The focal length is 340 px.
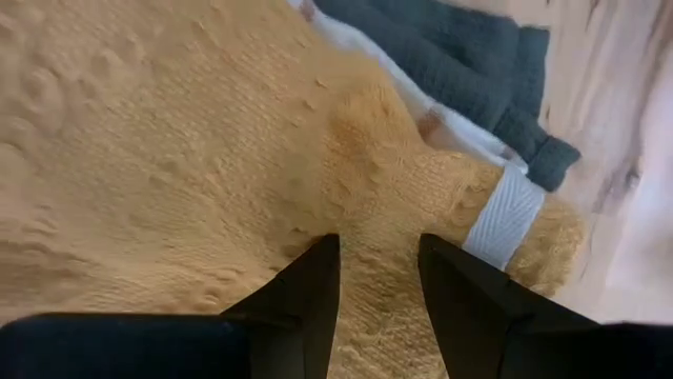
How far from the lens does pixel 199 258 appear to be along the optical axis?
10.3cm

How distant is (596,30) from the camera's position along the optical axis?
0.162m

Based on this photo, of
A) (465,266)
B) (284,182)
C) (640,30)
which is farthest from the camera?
(640,30)

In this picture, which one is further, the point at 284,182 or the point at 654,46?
the point at 654,46

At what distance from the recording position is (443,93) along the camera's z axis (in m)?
0.122

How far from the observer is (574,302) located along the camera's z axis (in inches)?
6.81

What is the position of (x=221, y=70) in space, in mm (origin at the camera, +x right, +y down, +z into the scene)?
(-33, -35, 96)

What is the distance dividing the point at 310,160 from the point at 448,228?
0.159 ft

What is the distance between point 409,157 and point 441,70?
4.1cm

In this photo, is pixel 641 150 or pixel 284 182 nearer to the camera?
pixel 284 182

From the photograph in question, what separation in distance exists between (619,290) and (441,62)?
15.4 cm

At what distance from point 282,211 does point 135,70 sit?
5.6 centimetres

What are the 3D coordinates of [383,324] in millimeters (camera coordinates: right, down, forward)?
(14, 41, 106)

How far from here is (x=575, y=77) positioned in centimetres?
16.3

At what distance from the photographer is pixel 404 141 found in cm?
10.4

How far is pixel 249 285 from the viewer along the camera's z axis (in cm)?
10.6

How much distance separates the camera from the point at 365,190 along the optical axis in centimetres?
10.4
